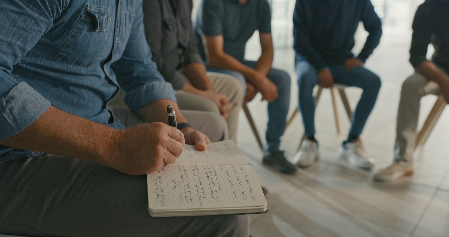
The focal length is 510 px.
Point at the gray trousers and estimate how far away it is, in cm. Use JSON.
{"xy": [410, 113], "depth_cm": 223.0}
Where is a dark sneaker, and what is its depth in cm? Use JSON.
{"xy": [279, 162], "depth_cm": 229.4}
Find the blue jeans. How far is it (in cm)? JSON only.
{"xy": [273, 106], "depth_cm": 240.0}
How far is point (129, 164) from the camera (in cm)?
124.2
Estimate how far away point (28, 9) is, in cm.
119.7
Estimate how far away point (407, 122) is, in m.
2.237
